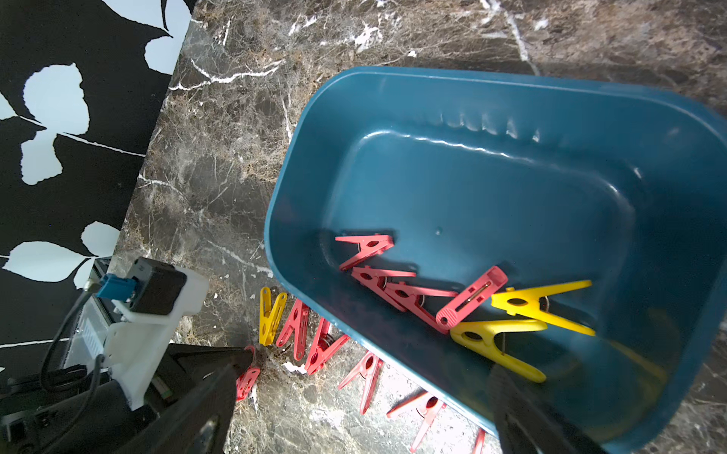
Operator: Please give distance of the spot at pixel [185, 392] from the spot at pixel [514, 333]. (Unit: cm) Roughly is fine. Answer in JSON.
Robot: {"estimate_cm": 24}
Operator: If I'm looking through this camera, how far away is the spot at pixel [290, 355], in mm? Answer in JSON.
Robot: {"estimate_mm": 267}
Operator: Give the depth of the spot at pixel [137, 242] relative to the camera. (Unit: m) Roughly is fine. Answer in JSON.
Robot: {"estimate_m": 0.45}
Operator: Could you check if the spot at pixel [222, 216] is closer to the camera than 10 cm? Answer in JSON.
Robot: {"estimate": false}
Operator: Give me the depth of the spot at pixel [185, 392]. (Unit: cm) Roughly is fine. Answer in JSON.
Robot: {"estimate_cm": 19}
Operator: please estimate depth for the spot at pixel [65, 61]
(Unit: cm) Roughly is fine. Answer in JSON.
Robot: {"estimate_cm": 41}
